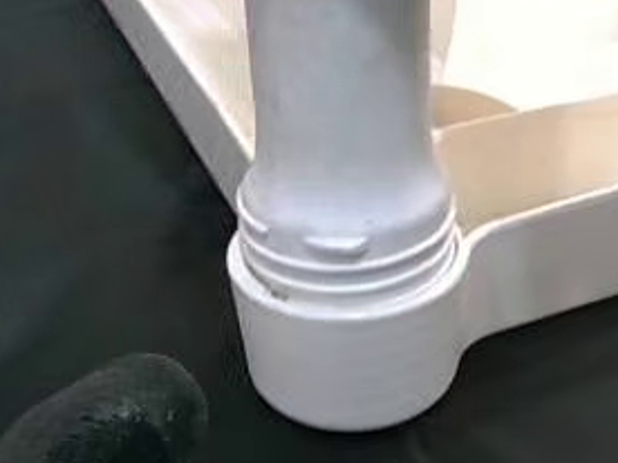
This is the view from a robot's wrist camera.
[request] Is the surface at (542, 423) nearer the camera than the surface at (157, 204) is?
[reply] yes
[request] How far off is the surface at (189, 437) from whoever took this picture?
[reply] 96 mm
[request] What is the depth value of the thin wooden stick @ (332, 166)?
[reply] not visible
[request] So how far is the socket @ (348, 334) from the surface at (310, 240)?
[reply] 23 mm
